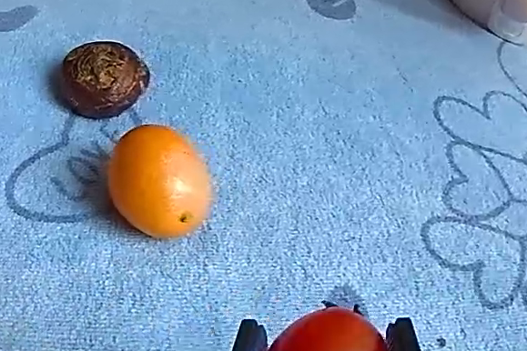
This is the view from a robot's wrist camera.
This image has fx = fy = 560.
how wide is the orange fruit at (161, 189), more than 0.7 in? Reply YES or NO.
YES

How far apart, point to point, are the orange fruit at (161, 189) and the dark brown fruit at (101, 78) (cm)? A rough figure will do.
Approximately 8 cm

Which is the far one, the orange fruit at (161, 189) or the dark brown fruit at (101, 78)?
The dark brown fruit

